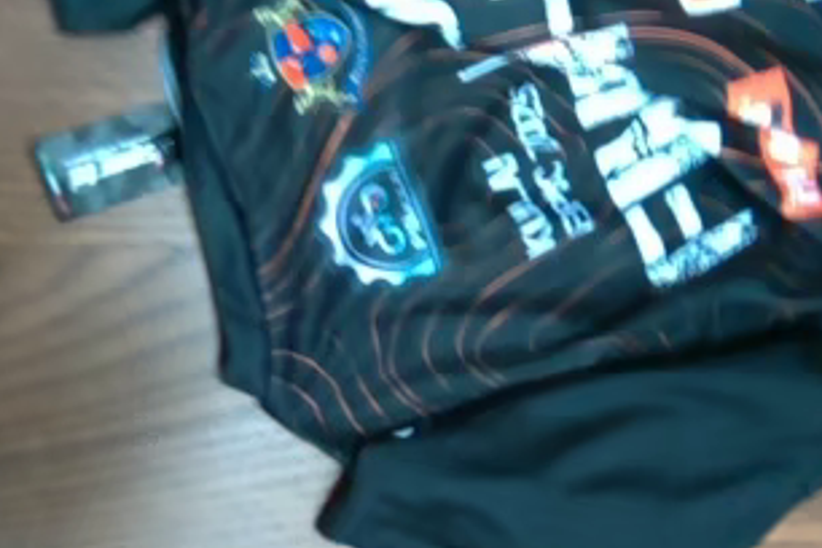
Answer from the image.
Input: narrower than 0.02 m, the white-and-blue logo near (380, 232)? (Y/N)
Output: N.
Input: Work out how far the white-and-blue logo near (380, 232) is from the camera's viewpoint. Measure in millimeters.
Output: About 329 mm.
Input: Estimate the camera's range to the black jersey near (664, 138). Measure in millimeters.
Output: About 344 mm.
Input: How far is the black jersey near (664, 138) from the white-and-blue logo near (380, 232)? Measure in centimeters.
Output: About 12.2 cm.
